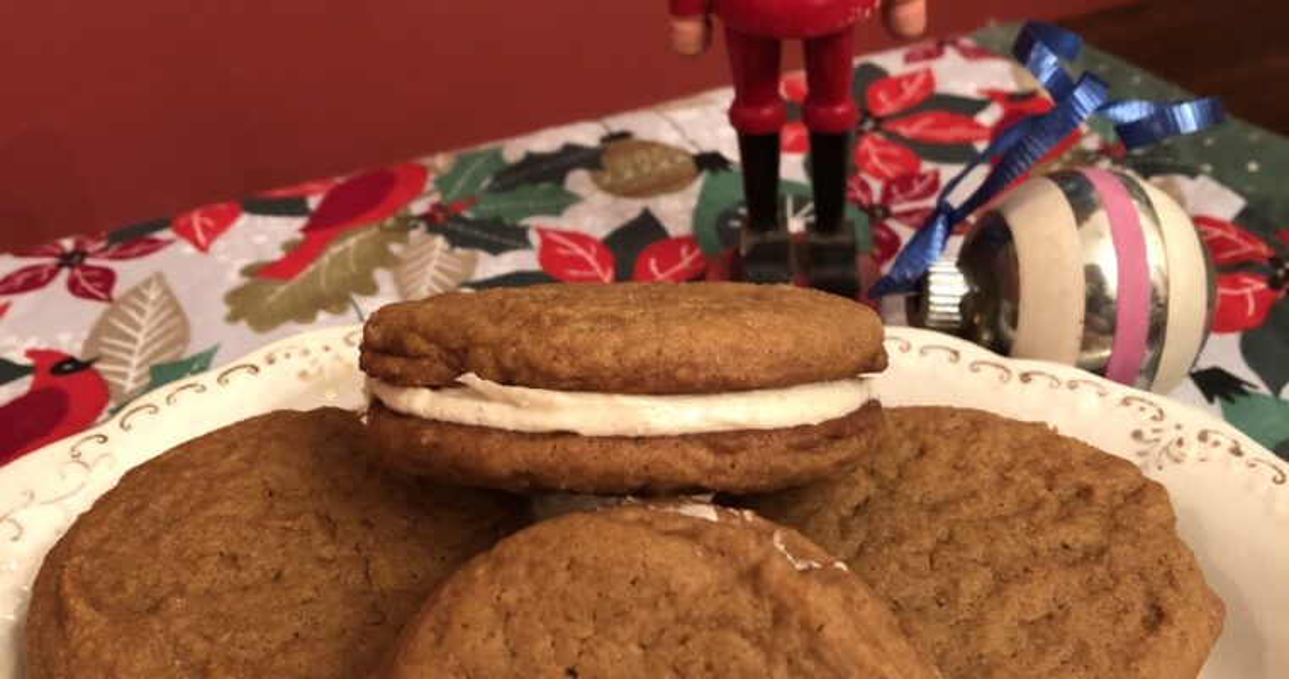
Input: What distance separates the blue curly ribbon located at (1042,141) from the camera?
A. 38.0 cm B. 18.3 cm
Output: A
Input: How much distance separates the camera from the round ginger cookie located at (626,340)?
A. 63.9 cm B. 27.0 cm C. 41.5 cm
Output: B
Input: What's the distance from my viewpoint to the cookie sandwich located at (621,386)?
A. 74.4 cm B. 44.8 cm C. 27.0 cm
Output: C
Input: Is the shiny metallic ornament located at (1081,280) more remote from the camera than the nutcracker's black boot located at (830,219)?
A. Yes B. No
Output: B
